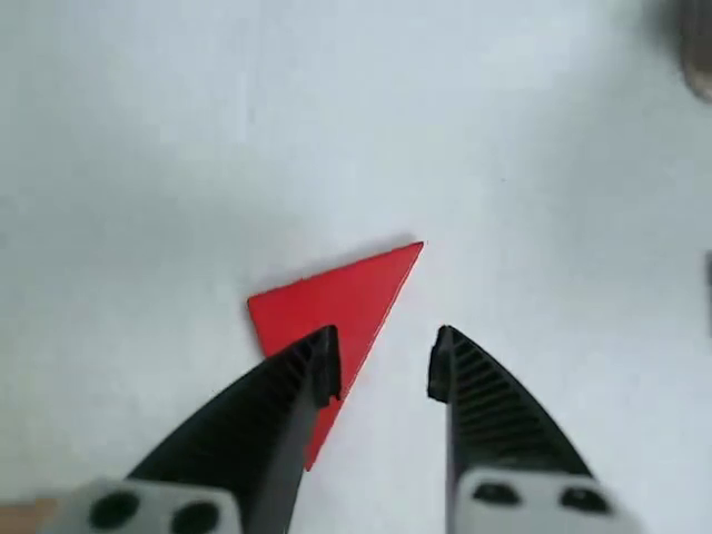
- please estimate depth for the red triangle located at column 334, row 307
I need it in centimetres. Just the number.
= 19.5
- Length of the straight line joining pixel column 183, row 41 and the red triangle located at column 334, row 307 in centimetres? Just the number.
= 11.2
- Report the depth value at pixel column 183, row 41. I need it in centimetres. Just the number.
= 18.3
